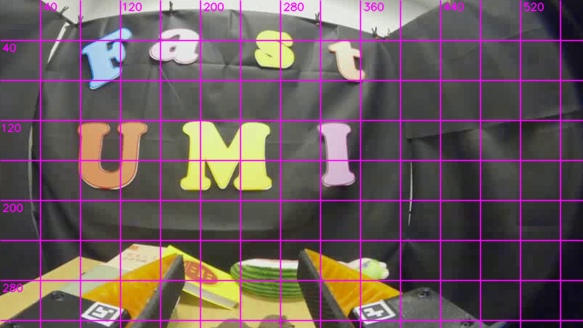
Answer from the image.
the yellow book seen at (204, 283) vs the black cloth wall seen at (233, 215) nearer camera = yellow book
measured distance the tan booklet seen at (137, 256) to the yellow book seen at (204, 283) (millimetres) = 242
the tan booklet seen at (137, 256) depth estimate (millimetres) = 552
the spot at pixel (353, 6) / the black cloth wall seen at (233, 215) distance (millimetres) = 1632
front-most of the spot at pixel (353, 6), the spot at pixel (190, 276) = spot at pixel (190, 276)
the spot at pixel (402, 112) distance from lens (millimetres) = 1121
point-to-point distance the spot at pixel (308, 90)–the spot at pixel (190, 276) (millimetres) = 956
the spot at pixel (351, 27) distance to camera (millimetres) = 1132
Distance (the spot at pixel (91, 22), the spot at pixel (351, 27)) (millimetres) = 1567
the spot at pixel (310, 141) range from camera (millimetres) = 987
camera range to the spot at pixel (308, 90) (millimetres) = 1012
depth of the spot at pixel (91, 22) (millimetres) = 695
